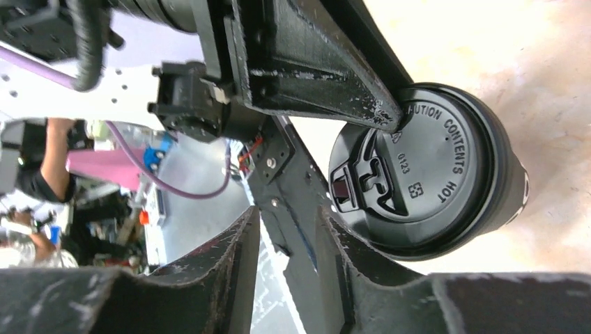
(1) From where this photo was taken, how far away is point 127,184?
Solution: 85.2 centimeters.
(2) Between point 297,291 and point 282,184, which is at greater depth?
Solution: Point 282,184.
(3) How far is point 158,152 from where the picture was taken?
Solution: 78.4 centimeters.
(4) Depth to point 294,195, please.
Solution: 38.1 centimeters.
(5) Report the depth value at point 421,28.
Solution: 27.8 centimeters.
